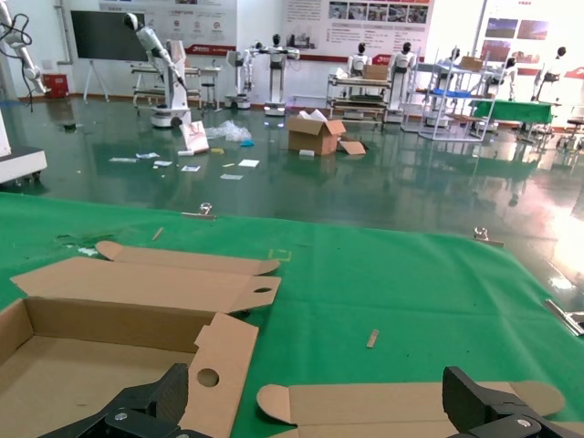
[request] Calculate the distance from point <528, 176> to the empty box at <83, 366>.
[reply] The distance is about 4.49 m.
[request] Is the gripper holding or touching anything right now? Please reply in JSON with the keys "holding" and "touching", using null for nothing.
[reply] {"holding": null, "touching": null}
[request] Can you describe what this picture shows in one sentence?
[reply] Two black gripper parts reach in over a green-covered table with open cardboard packaging on it, while several robots, a cardboard box and scattered litter stand on the shiny floor of a large room beyond.
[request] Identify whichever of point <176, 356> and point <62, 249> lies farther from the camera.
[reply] Farther: point <62, 249>
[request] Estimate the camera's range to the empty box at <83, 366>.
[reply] The camera is 0.38 m from the empty box at <83, 366>.
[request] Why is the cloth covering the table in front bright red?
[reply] It isn't red; it's green.
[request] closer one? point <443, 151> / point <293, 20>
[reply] Pretty sure it's point <443, 151>.
